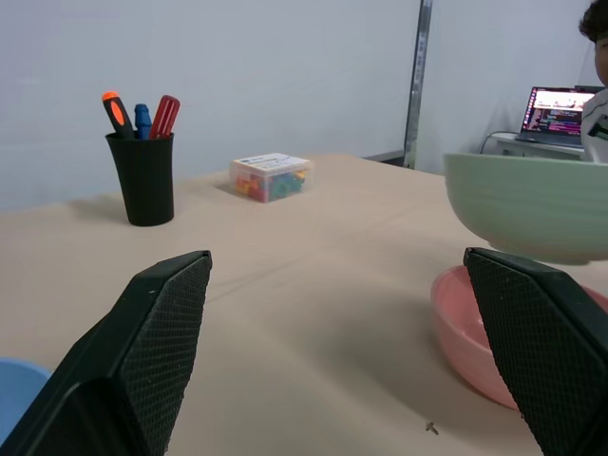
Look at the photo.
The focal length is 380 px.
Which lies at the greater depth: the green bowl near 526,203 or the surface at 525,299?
The green bowl near 526,203 is more distant.

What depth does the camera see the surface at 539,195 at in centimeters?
Its depth is about 20.4 cm.

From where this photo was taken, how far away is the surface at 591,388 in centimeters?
The camera is 5.9 cm from the surface at 591,388.

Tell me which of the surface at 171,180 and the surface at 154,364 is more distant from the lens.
the surface at 171,180

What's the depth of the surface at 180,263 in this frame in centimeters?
I'd estimate 8.7 cm.

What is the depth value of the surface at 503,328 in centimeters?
Around 8.3 cm.

